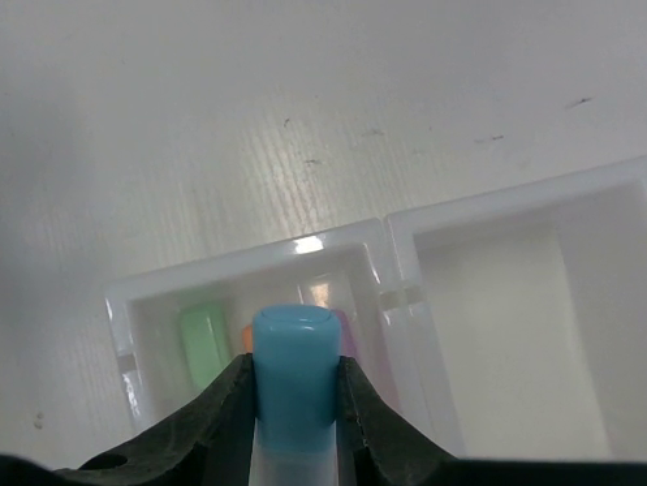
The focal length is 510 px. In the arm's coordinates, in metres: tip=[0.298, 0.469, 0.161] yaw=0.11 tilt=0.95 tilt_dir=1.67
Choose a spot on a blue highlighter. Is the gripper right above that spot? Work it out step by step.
Blue highlighter: pixel (297, 338)
Going straight down, the gripper lands at: (296, 368)
Offset right in the image ≈ 0.001 m
Offset up in the image ≈ 0.009 m
Image right, in the arm's axes = (cos(yaw), sin(yaw)) = (cos(0.11), sin(0.11)) = (0.994, 0.110)
Image up, in the arm's axes = (-sin(yaw), cos(yaw)) = (-0.110, 0.994)
Move = offset right × image right + offset up × image up = 0.001 × (0.994, 0.110) + 0.009 × (-0.110, 0.994) = (0.000, 0.009) m
Target = tip + move = (0.298, 0.469) + (0.000, 0.009) = (0.298, 0.478) m
Distance to move = √(0.000² + 0.009²) = 0.009 m
Lined up (within 0.02 m)? 0.009 < 0.02, so yes
